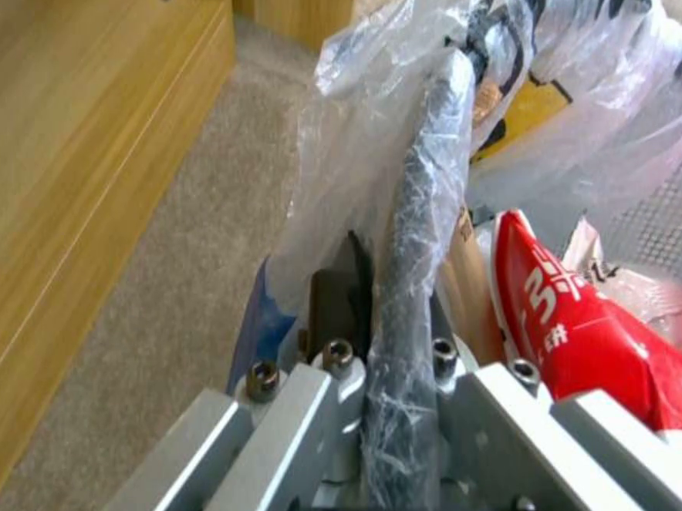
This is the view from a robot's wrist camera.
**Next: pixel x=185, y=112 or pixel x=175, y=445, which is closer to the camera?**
Pixel x=175, y=445.

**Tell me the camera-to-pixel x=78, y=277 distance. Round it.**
36 cm.

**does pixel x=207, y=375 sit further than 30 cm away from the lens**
Yes.

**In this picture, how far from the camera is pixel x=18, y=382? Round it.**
32 cm.

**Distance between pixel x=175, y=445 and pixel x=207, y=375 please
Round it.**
35 cm.

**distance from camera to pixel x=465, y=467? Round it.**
9 cm.

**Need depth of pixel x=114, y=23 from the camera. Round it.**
46 cm.

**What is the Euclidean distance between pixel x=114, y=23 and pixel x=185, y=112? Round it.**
11 cm.

